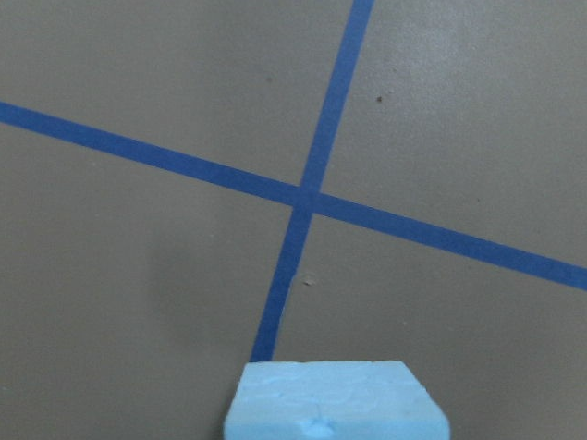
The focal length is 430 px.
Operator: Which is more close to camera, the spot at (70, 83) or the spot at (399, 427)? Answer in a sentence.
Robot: Comparing how far the spot at (70, 83) and the spot at (399, 427) are from the camera, the nearer is the spot at (399, 427).
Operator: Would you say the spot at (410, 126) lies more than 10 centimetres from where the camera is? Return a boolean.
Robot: true
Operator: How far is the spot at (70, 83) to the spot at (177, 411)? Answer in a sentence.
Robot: The direct distance between the spot at (70, 83) and the spot at (177, 411) works out to 16.7 centimetres.
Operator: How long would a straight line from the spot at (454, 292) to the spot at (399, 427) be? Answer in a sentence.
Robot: From the spot at (454, 292) to the spot at (399, 427) it is 10.0 centimetres.
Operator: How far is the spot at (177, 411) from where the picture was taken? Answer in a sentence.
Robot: The camera is separated from the spot at (177, 411) by 19.9 centimetres.
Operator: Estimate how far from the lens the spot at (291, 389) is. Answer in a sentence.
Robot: As far as I can tell, the spot at (291, 389) is 13.8 centimetres from the camera.
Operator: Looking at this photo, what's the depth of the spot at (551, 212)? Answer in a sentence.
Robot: The camera is separated from the spot at (551, 212) by 20.2 centimetres.
